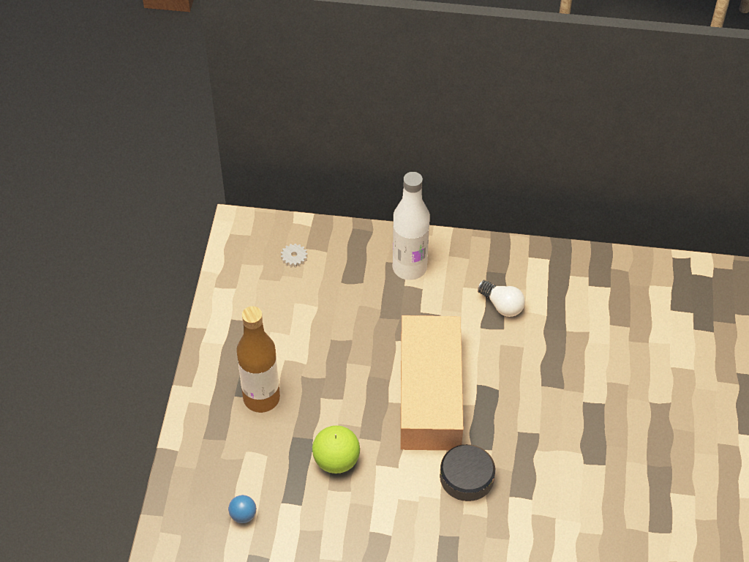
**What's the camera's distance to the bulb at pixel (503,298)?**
About 2.37 m.

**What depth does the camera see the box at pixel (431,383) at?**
About 2.25 m.

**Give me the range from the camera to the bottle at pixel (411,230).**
About 2.34 m.

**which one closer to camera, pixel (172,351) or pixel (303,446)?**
Pixel (303,446).

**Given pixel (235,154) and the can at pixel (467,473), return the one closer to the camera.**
The can at pixel (467,473).

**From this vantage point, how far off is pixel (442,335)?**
About 2.30 m.

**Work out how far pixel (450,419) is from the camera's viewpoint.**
About 2.21 m.

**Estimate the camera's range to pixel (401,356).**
About 2.33 m.

